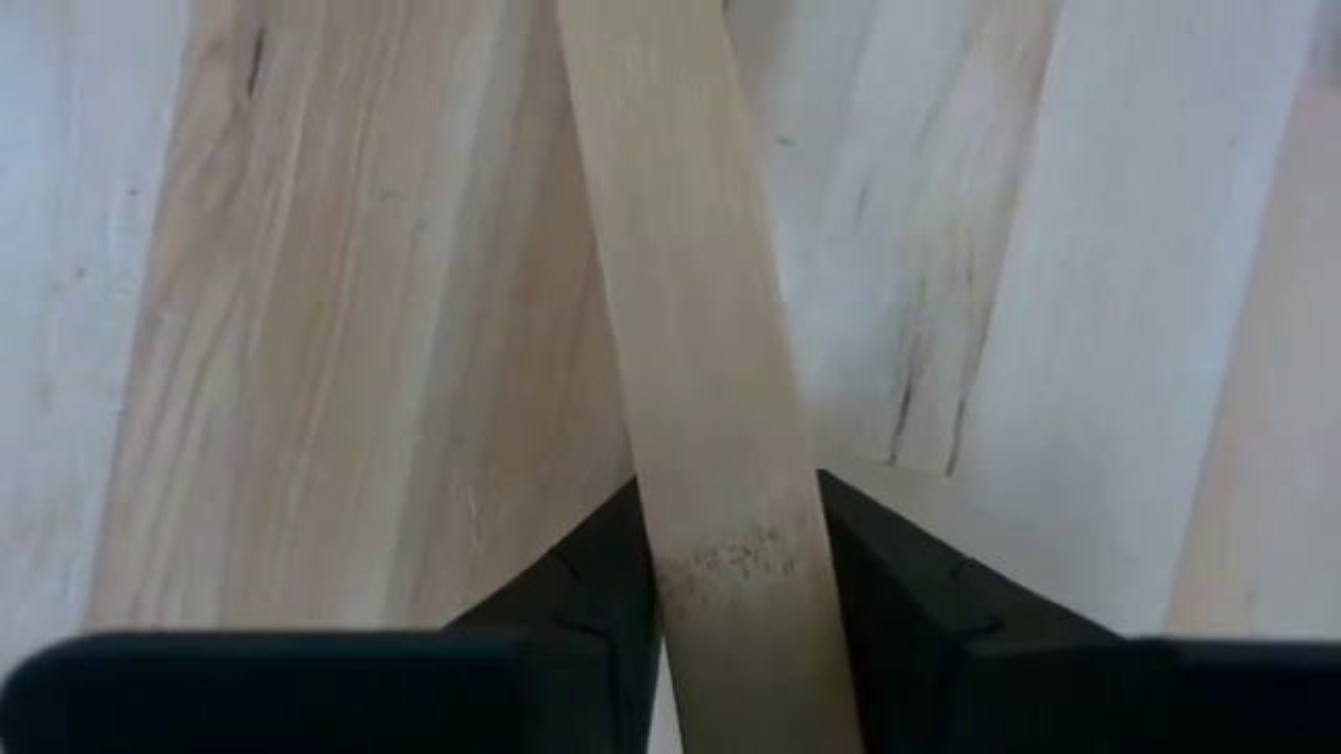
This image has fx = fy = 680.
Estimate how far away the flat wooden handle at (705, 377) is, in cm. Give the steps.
Real span ≈ 2.0 cm
Endpoints: (623, 392), (790, 362)
Span in the image = √((790 − 623)² + (392 − 362)²) = 170 px
Depth = focal length × real span / span in the image = 680 × 2.0 / 170 = 8.0 cm
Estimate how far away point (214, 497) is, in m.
0.10
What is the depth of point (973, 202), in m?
0.11
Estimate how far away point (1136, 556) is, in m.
0.11
